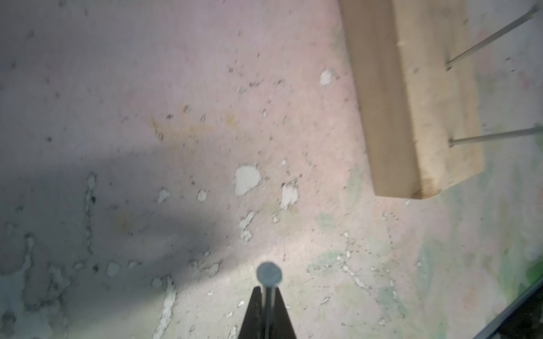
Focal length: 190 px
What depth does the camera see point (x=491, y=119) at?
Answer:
9 inches
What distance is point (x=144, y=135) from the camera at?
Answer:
4 inches
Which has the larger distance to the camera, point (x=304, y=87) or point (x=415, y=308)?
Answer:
point (x=415, y=308)
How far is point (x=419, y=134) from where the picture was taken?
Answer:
5 inches
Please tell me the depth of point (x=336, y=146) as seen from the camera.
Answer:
6 inches
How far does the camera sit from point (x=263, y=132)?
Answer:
5 inches
